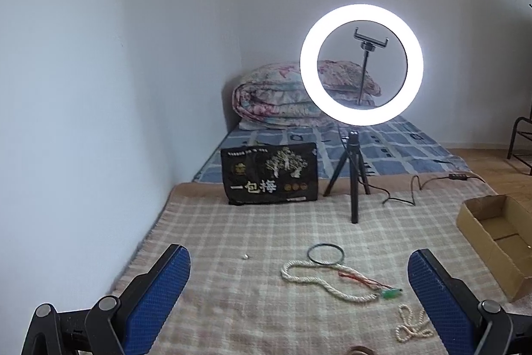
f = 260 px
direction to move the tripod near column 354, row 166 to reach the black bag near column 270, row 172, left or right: left
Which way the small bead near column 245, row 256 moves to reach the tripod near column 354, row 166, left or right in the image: right.
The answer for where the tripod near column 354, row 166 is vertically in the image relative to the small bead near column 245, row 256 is up.
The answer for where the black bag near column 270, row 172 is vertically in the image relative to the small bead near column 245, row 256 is up.
